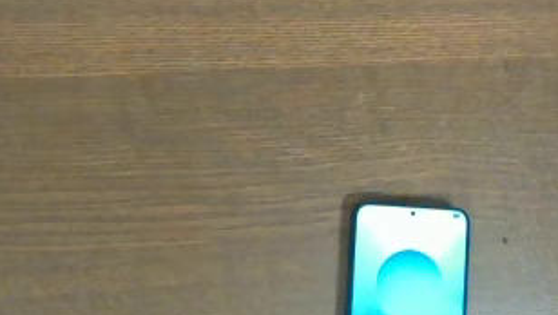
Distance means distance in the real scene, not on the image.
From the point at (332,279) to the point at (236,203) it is 77mm.
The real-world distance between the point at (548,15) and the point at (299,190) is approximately 216mm.
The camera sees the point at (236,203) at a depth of 366mm.
